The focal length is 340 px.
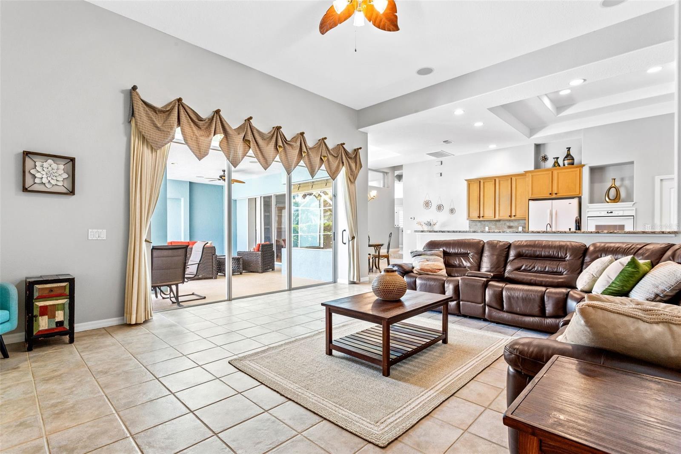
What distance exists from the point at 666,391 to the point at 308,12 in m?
4.16

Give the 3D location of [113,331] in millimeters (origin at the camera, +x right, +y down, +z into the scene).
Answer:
(-2383, 1094, 3602)

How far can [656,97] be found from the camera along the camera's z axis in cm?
605

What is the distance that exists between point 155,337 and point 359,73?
4.40 metres

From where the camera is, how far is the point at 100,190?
3725mm

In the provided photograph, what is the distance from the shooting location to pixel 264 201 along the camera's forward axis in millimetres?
6664

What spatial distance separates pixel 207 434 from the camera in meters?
1.83

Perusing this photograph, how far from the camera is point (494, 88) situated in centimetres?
490

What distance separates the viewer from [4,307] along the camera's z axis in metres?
2.86

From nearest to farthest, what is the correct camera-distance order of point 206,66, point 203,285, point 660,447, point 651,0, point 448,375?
point 660,447, point 448,375, point 651,0, point 206,66, point 203,285

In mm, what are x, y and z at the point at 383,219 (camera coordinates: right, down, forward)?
(1627, -296, 12898)

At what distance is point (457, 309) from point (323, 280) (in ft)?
10.0

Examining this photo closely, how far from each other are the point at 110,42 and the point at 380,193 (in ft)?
32.3

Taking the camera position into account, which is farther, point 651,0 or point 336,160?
point 336,160

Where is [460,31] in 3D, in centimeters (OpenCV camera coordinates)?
(143, -233, 410)

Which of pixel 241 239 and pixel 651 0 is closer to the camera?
pixel 651 0

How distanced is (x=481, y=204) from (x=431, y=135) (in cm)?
266

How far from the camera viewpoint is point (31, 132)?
130 inches

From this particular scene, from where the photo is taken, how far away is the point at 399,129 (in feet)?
22.2

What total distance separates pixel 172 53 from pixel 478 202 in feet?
24.4

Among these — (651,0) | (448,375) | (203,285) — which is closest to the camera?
(448,375)

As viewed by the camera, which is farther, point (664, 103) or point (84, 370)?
point (664, 103)

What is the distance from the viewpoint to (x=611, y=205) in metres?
6.76
